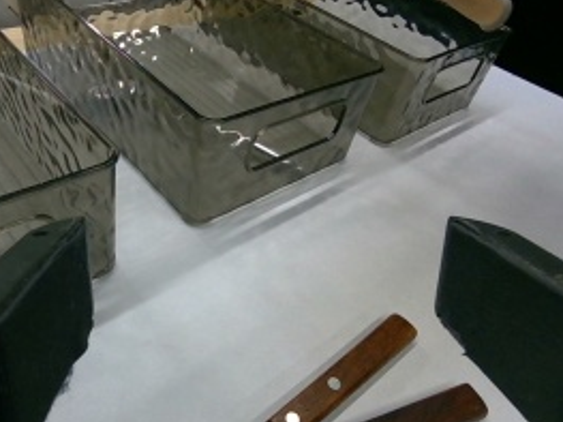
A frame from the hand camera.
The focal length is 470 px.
Prompt: How far away does point 120,416 sit from the point where this was shot, in inches?
Response: 7.5 inches

Prompt: Find the distance between point 399,185 and the camera. (Unit: inches)
Response: 14.1 inches

Prompt: What's the depth to point 212,123, in inches?
Response: 9.1 inches

Prompt: I need the actual distance from point 217,43 to point 146,110, not the on-screen one. (Unit: inches)
Response: 7.8 inches

